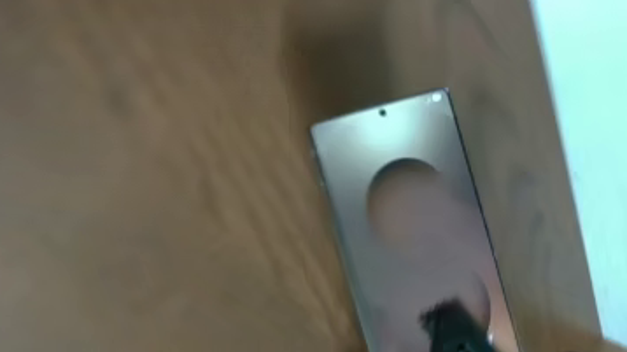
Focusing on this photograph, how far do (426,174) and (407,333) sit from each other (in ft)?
0.261

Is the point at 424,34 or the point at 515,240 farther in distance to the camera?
the point at 515,240

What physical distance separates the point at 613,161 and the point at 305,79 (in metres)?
0.430

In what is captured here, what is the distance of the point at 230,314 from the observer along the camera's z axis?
1.281 feet

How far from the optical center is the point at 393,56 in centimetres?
42.9

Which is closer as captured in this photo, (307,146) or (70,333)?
(70,333)

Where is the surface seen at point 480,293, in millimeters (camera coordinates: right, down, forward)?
(85, 60, 289)

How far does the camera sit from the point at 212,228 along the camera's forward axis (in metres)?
0.359

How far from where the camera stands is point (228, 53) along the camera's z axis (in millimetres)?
333

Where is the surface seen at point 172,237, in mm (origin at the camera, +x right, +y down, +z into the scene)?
(-85, 37, 341)

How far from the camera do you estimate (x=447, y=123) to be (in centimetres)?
28.5

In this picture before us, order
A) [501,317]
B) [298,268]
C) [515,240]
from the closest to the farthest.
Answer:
[501,317]
[298,268]
[515,240]

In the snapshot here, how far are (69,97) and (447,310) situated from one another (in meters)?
0.212

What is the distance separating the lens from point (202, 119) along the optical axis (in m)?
0.333

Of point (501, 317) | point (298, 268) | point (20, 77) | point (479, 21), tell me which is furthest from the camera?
point (479, 21)

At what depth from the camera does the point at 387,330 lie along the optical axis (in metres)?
0.278

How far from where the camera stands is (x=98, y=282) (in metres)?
0.317

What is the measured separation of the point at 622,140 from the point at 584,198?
0.140 metres

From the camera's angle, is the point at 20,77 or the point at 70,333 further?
the point at 70,333

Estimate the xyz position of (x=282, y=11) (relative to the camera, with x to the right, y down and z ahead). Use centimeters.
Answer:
(-1.9, -9.9, 35.0)

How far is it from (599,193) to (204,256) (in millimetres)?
539

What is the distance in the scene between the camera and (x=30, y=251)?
0.937 ft

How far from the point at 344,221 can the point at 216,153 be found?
0.375 ft
